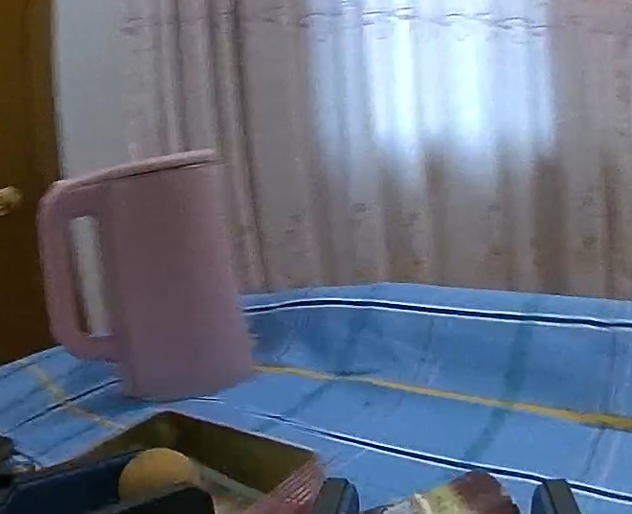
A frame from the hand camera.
Seen from the camera, the gold tray seen at (241, 444) lies at a depth of 34.0 cm.
The Euclidean distance from the surface at (444, 172) to the gold tray seen at (241, 444) measures 109.8 cm.
Between the surface at (212, 388) and the surface at (615, 94), the one that lies farther from the camera is the surface at (615, 94).
